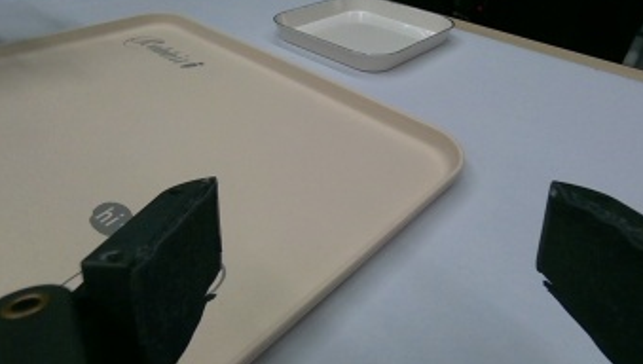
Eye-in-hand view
### What's the camera depth reading for pixel (594, 291)? No need to be exact.
0.08 m

### Camera distance of pixel (501, 137)? No need to be exact.
0.29 m

### how far away is pixel (494, 175) from the camera in this shot
No need to be exact.
0.26 m

### Compared with pixel (4, 162), is pixel (617, 266) closer to the camera? Reply YES or NO.
YES

